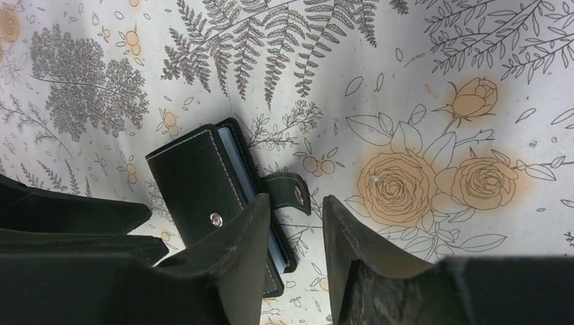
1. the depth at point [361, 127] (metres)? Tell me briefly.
The estimated depth of point [361, 127] from the camera is 0.169 m.
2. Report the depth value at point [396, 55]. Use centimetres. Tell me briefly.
The distance from the camera to point [396, 55] is 15.3 cm.
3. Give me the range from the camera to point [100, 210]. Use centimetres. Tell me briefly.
From the lens, point [100, 210] is about 23.8 cm away.
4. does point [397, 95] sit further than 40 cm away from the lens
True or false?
False.
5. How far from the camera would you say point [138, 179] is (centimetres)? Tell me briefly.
The range from the camera to point [138, 179] is 25.4 cm.
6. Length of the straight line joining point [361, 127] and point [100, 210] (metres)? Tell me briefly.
The direct distance between point [361, 127] and point [100, 210] works out to 0.194 m.
